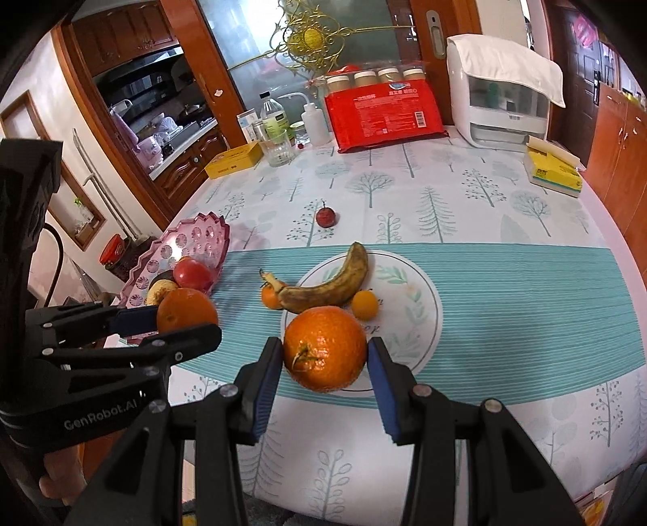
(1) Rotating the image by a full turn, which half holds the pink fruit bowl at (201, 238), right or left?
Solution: left
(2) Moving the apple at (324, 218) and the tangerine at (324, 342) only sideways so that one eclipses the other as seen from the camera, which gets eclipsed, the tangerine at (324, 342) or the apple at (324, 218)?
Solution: the apple
